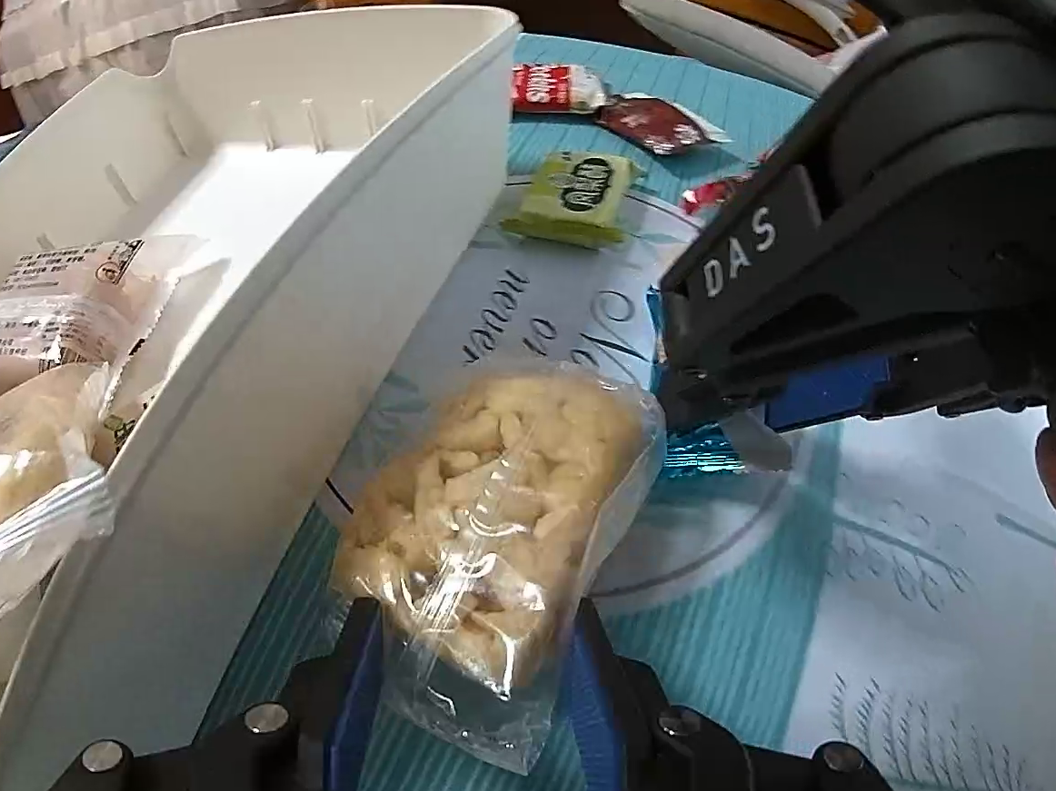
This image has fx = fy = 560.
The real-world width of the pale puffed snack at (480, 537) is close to 5.7 cm.
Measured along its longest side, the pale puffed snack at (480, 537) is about 9.6 cm.
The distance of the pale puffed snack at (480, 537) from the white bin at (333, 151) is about 25.3 cm.
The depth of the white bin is 26.6 cm.
